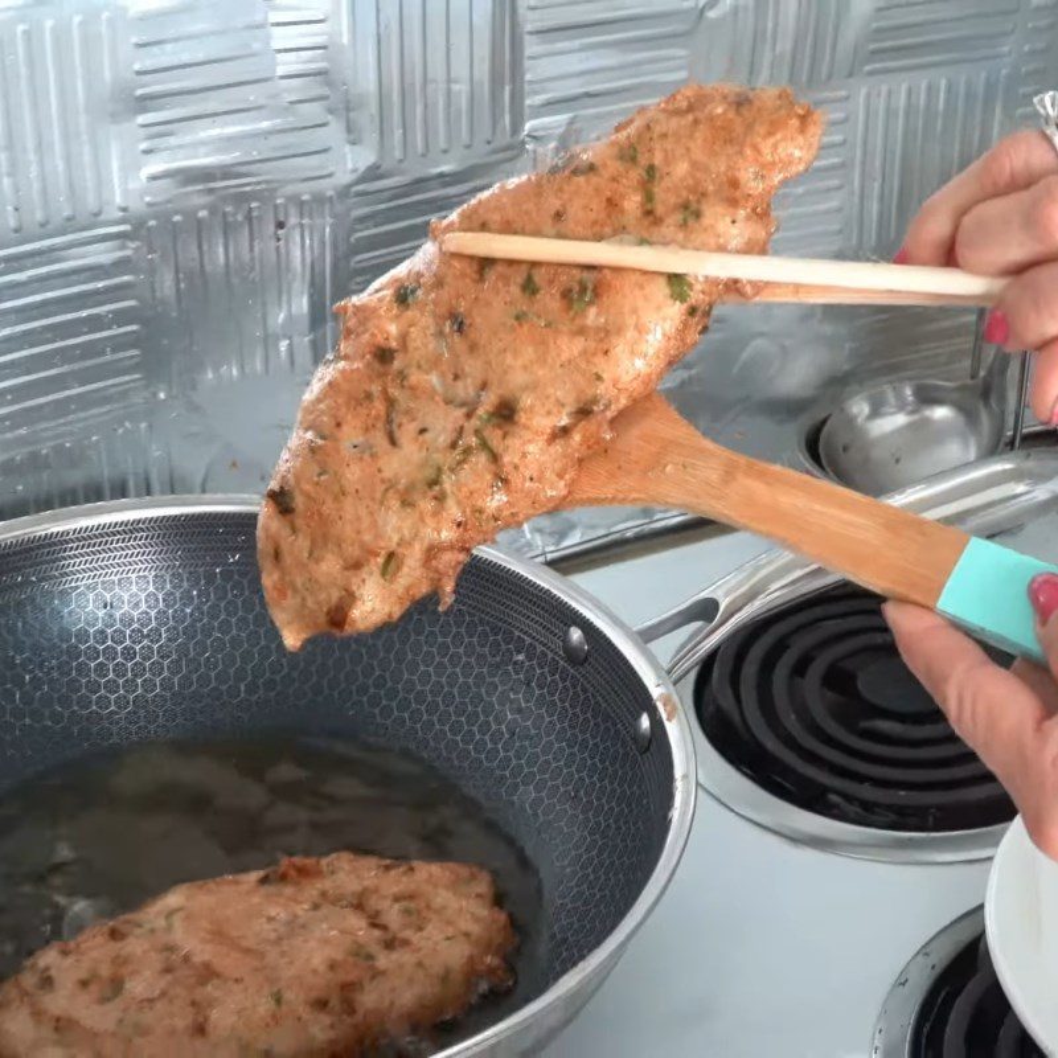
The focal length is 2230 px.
the wooden spatula handle @ (769, 503) span across: 2.3 cm
the electric stove coil burner @ (840, 722) length: 13.8 cm
the wooden spatula handle @ (769, 503) camera depth: 73.5 cm
closest to lens, the electric stove coil burner @ (840, 722) or the wooden chopstick @ (747, 267): the wooden chopstick
